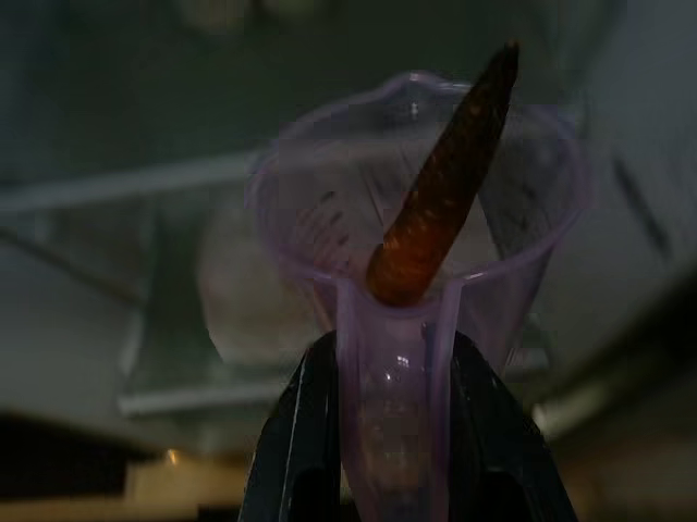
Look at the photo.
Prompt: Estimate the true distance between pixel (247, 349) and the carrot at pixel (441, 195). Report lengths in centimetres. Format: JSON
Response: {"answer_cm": 35.8}

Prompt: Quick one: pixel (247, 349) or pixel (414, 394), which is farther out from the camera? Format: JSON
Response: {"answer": "pixel (247, 349)"}

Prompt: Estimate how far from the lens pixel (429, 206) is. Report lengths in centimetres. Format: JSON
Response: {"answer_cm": 9.1}

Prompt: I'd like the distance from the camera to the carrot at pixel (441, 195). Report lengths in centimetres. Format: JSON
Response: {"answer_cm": 8.9}

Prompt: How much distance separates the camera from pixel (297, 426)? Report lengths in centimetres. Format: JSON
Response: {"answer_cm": 7.2}

